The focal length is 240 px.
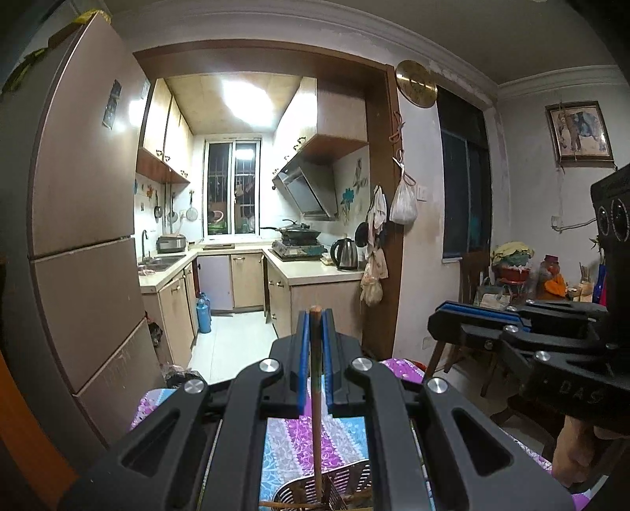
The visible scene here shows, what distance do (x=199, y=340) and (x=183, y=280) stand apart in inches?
26.26

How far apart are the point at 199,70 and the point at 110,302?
52.73 inches

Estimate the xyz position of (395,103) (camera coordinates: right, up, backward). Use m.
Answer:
(0.476, 0.936, -1.158)

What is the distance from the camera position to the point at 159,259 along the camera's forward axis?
2011 mm

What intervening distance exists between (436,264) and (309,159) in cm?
133.2

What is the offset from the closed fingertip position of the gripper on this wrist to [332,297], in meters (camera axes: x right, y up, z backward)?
(0.109, -0.202, -1.396)

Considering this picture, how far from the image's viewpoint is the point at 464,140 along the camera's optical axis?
1.503 m

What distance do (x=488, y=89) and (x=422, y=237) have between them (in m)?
1.728

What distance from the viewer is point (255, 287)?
279.5cm

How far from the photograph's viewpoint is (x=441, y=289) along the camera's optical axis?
1481 mm

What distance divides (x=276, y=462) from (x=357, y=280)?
1309 millimetres

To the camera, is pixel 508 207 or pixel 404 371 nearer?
pixel 404 371

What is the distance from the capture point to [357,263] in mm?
1684

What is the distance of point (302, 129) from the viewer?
1.615 meters

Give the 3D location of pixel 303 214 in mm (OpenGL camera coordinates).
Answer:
(-138, 521, -2674)

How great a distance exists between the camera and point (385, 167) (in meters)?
1.303

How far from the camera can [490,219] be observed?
5.771 ft

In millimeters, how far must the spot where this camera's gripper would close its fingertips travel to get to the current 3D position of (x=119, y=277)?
866

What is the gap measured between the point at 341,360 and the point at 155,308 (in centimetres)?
150.5

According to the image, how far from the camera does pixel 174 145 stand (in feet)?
6.003

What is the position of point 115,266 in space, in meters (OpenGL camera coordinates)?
(-0.692, -0.020, -0.626)

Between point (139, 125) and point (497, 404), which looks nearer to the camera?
point (139, 125)

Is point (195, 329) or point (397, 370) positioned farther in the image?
point (195, 329)

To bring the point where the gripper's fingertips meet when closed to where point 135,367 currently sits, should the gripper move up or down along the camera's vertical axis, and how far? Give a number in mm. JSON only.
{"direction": "down", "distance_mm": 364}

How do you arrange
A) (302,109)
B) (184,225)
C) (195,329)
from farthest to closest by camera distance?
(184,225)
(195,329)
(302,109)

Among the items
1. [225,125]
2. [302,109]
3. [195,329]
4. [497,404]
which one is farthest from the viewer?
[225,125]

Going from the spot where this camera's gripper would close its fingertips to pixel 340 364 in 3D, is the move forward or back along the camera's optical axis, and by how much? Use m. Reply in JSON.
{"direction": "back", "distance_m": 0.051}
